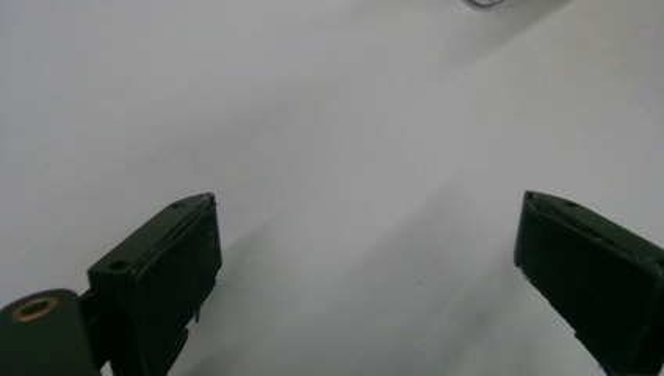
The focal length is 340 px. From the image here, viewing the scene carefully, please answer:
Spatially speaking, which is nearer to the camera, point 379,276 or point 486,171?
point 379,276

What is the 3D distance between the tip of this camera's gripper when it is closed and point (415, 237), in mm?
23

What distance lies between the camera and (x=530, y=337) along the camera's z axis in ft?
0.35

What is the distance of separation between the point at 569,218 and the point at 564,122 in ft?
0.33

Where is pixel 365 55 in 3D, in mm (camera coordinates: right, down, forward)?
(16, -64, 164)

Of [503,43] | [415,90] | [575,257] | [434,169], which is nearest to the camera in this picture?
[575,257]

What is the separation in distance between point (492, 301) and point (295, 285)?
0.07 metres

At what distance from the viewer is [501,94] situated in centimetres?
15.7

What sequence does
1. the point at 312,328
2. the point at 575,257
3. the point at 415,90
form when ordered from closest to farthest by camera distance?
the point at 575,257 < the point at 312,328 < the point at 415,90

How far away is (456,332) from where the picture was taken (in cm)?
10.5

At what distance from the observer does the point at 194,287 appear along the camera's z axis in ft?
0.26

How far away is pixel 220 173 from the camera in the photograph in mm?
127

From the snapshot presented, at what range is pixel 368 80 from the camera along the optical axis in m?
0.16

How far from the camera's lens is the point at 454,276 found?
11.4 cm

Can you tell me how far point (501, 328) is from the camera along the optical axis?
0.11m

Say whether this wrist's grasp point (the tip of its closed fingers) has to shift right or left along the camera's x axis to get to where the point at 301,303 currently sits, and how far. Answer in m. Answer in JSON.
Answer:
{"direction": "left", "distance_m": 0.019}

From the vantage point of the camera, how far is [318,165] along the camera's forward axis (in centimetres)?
13.2

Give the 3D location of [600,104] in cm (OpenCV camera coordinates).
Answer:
(12.7, -4.0, 16.0)

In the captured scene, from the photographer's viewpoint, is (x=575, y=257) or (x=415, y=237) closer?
(x=575, y=257)

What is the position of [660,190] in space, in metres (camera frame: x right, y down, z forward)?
(0.134, 0.001, 0.138)

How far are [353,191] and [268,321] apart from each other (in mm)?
53

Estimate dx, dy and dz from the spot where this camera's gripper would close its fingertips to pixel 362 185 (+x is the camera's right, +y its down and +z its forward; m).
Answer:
(0.002, -0.008, 0.015)

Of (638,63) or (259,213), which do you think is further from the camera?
(638,63)

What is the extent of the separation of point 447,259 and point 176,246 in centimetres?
8.6

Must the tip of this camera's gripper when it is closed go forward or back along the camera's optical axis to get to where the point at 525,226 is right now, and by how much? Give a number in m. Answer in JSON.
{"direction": "back", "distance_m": 0.026}

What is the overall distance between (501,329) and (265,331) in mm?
74

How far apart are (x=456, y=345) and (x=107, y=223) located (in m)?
0.12
